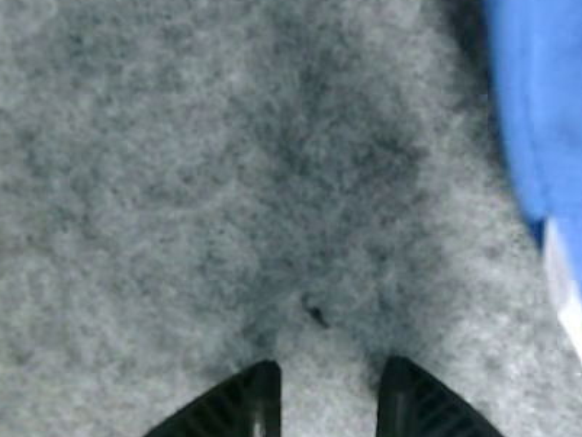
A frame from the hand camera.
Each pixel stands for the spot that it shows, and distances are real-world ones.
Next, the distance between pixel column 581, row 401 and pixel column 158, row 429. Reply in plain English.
The real-world distance between pixel column 581, row 401 and pixel column 158, row 429 is approximately 7.7 centimeters.
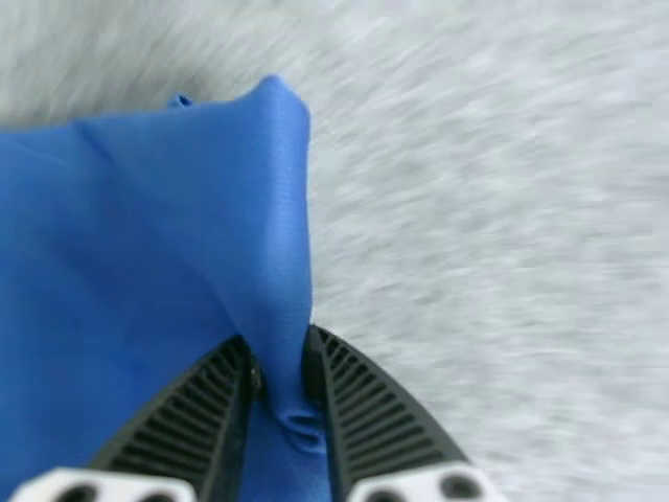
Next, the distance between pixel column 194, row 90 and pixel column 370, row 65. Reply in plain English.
The real-world distance between pixel column 194, row 90 and pixel column 370, row 65 is approximately 7.3 centimeters.
